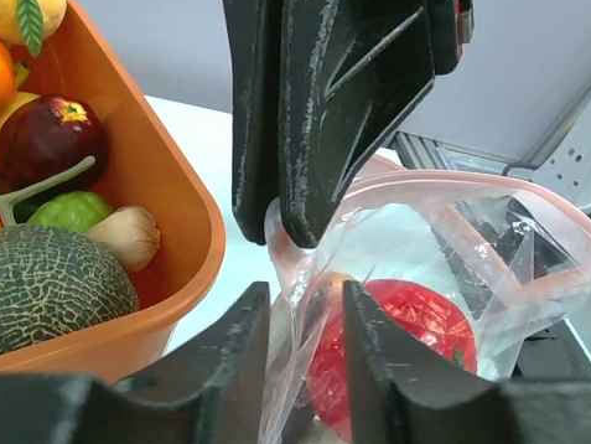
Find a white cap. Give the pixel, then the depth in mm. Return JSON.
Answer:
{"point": null, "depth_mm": null}
Locate the orange tub and estimate the distance from the camera (mm). Return JSON.
Answer:
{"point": [188, 220], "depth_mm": 310}
Quick one: depth of the melon in mm? Return JSON.
Answer:
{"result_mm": 243}
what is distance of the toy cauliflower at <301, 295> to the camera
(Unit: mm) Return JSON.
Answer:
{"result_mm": null}
